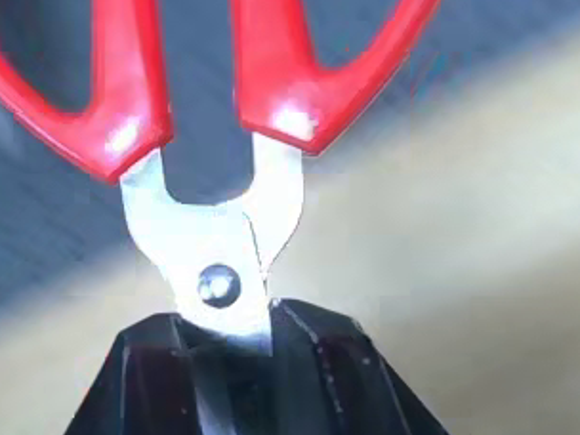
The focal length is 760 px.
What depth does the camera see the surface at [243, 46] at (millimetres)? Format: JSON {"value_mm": 97}
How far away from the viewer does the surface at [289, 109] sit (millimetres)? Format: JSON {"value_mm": 94}
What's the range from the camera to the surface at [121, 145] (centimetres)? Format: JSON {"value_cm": 9.6}
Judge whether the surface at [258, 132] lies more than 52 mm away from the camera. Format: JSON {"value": true}
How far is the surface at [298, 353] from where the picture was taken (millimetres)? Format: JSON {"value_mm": 89}
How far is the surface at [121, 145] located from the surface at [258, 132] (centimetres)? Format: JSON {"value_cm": 1.8}
